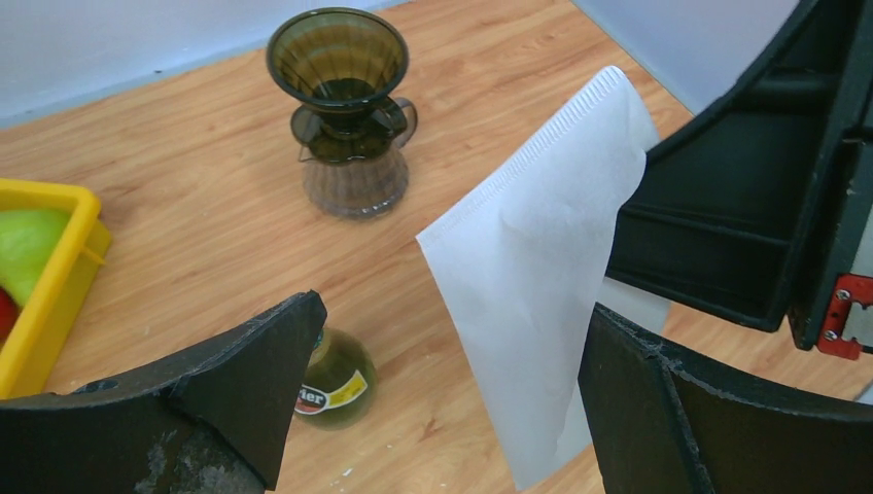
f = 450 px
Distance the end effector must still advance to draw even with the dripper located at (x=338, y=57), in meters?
roughly 0.282 m

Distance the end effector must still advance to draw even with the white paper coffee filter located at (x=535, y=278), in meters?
roughly 0.013 m

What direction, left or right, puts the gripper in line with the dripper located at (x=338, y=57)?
left

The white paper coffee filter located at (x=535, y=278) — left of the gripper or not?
nope

